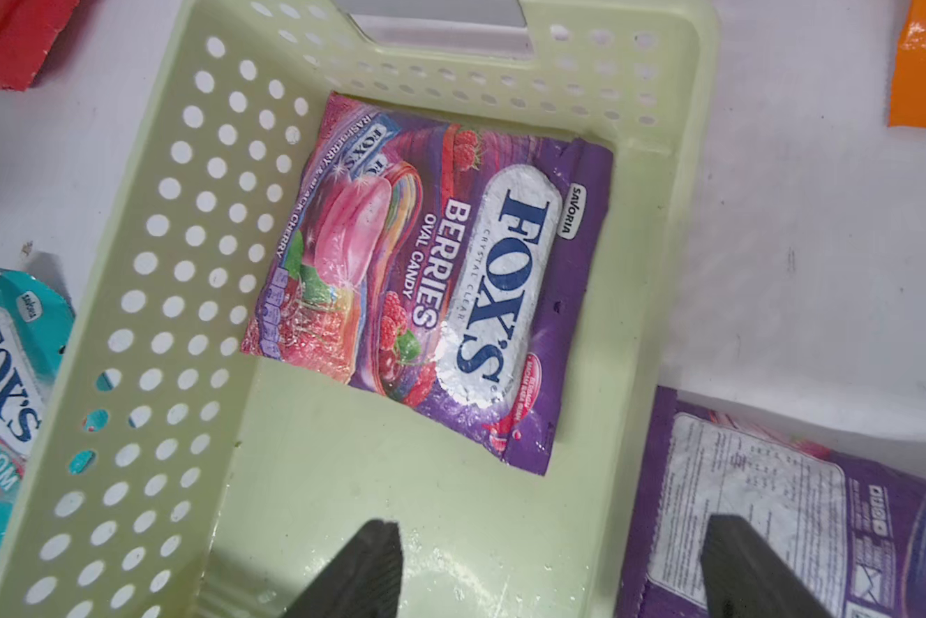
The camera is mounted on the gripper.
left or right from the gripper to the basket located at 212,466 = left
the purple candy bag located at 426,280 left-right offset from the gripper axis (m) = left: 0.049
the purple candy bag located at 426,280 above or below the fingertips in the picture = above
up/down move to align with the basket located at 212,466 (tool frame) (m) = down: 0.106
